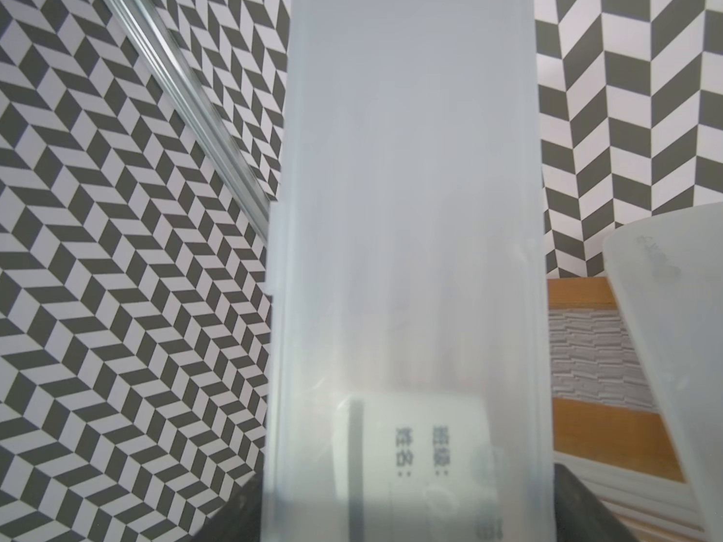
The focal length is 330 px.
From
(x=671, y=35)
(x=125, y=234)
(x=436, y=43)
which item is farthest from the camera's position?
(x=125, y=234)

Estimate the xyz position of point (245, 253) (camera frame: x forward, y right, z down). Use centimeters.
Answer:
(54.3, -18.6, -2.5)

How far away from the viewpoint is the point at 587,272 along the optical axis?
0.319m

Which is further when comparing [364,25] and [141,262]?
[141,262]

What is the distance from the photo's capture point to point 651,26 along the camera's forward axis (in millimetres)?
199

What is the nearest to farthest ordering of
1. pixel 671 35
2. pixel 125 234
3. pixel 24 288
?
pixel 671 35
pixel 24 288
pixel 125 234

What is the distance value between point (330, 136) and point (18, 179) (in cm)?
44.3

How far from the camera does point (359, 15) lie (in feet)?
0.329

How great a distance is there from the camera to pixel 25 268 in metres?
0.364

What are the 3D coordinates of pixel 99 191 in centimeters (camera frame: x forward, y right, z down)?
(40.9, -31.0, -8.6)

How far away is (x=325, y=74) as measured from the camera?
0.098 m

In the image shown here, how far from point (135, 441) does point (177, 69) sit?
0.454 m

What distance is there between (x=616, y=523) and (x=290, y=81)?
0.417ft

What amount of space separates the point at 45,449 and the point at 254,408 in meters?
0.253

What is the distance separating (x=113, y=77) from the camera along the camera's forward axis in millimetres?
422

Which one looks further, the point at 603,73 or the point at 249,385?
the point at 249,385

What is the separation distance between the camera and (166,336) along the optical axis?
45.5 centimetres

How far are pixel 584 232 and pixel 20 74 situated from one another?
58.7cm

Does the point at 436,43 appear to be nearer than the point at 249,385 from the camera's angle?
Yes

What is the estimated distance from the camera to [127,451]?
426mm

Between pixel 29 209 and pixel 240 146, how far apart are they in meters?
0.240

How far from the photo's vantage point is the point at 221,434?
1.689 ft

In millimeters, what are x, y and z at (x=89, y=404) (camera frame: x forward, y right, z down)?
(397, -323, 149)
